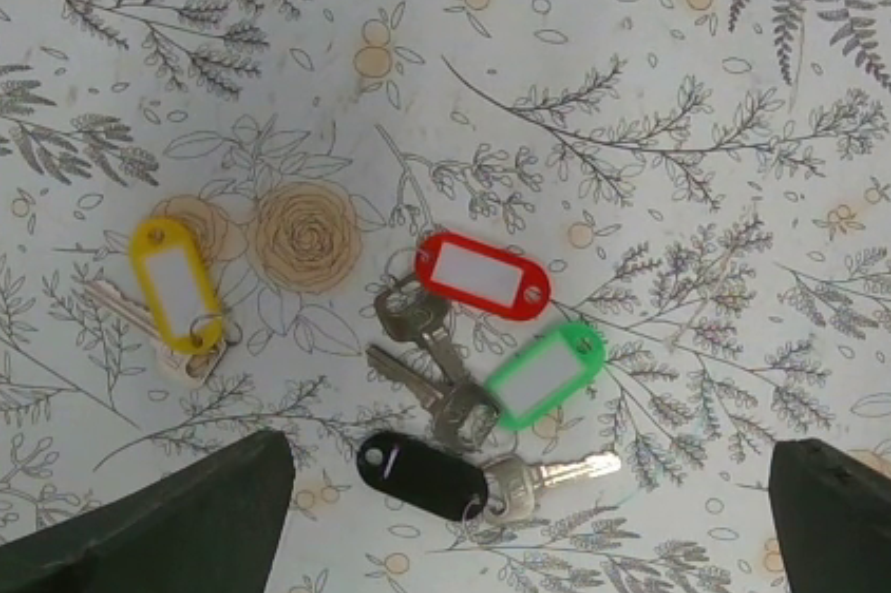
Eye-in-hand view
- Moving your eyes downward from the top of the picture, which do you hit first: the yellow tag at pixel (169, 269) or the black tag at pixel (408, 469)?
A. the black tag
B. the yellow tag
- B
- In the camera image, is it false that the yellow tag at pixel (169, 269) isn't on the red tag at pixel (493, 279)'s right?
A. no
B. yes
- A
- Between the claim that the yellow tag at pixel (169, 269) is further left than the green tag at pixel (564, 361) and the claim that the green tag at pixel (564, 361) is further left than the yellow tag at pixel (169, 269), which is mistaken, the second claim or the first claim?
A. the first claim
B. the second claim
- B
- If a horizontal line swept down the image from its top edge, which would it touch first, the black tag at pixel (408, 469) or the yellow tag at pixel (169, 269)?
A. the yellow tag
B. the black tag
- A
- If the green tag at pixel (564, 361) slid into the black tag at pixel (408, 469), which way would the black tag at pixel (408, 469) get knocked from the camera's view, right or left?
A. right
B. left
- B
